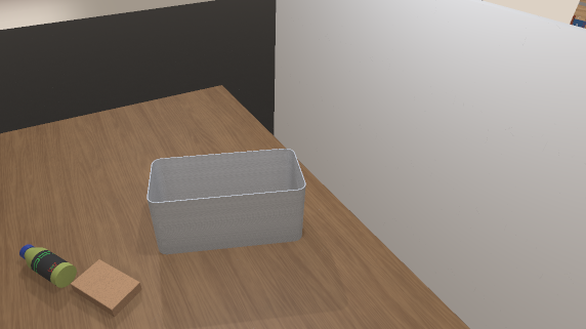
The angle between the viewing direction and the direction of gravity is 54 degrees.
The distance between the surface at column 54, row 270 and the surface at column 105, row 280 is 9.7 centimeters.
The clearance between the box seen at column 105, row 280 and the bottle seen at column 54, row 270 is 2.1 centimeters.
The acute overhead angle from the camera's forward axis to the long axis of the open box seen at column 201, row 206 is 77 degrees.
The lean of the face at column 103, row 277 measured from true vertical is 90 degrees.
